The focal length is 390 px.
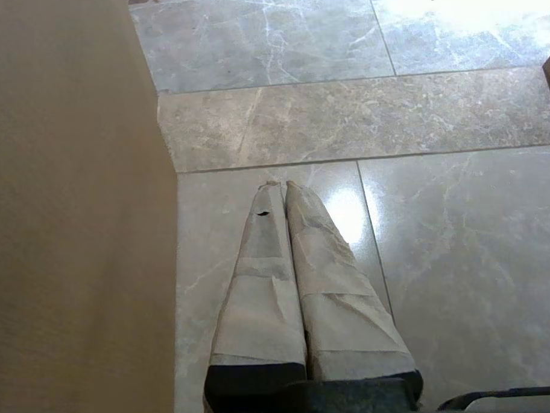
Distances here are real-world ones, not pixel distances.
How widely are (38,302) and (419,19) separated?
1200 mm

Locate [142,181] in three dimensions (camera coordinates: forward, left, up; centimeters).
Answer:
(59.2, 20.4, 3.8)

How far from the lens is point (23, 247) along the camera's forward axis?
0.269m

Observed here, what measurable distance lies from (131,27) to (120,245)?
0.512 metres

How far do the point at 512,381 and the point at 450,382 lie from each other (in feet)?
0.338

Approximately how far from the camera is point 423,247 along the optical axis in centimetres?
79.9

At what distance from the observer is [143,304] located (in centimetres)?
53.6

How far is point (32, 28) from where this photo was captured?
314mm

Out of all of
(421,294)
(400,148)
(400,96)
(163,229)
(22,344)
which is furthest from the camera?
(400,96)

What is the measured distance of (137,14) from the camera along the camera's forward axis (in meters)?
1.158

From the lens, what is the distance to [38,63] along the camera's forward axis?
31.7cm

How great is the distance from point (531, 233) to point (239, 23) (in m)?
0.900

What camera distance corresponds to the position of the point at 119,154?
497 mm

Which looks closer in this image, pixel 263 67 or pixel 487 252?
pixel 487 252

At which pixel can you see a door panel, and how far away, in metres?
(14, 202), 0.264 metres

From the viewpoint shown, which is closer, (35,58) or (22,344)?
(22,344)

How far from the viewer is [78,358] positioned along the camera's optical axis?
13.10 inches

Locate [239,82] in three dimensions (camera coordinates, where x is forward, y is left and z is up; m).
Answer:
(1.021, 0.093, 0.319)
